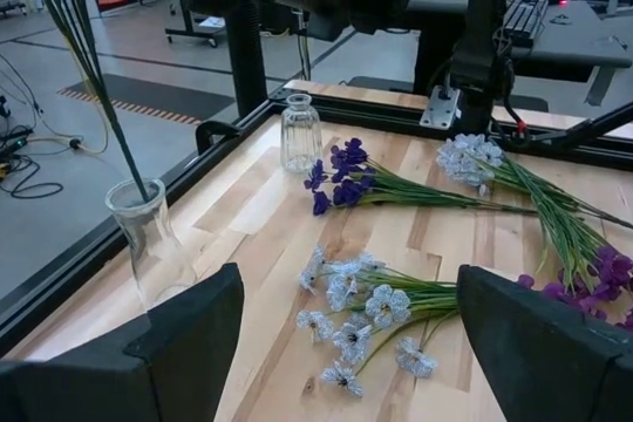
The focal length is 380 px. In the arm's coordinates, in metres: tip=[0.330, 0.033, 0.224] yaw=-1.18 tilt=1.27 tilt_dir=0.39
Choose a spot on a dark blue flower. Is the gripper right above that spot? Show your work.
Dark blue flower: at (318, 176)
Going straight down, the gripper lands: below the picture
Error right in the picture ≈ -0.011 m
Error up in the picture ≈ 0.365 m
Picture right, in the arm's axes = (cos(yaw), sin(yaw)) = (cos(-1.18), sin(-1.18)) = (0.381, -0.925)
Picture up, in the arm's axes = (-sin(yaw), cos(yaw)) = (0.925, 0.381)
Move = error right * picture right + error up * picture up = -0.011 * (0.381, -0.925) + 0.365 * (0.925, 0.381) = (0.333, 0.149) m
Goal = tip + move = (0.330, 0.033) + (0.333, 0.149) = (0.663, 0.182) m
Length of the move = sqrt(0.333^2 + 0.149^2) = 0.365 m
Lined up (within 0.02 m)? 0.365 >= 0.02, so no
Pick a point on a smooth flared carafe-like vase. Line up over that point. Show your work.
Smooth flared carafe-like vase: at (162, 259)
Going straight down, the gripper lands: below the picture
Error right in the picture ≈ -0.149 m
Error up in the picture ≈ 0.168 m
Picture right, in the arm's axes = (cos(yaw), sin(yaw)) = (cos(-1.18), sin(-1.18)) = (0.381, -0.925)
Picture up, in the arm's axes = (-sin(yaw), cos(yaw)) = (0.925, 0.381)
Move = error right * picture right + error up * picture up = -0.149 * (0.381, -0.925) + 0.168 * (0.925, 0.381) = (0.099, 0.202) m
Goal = tip + move = (0.330, 0.033) + (0.099, 0.202) = (0.429, 0.235) m
Length of the move = sqrt(0.099^2 + 0.202^2) = 0.225 m
Lined up to begin with (within 0.02 m)? 0.225 >= 0.02, so no
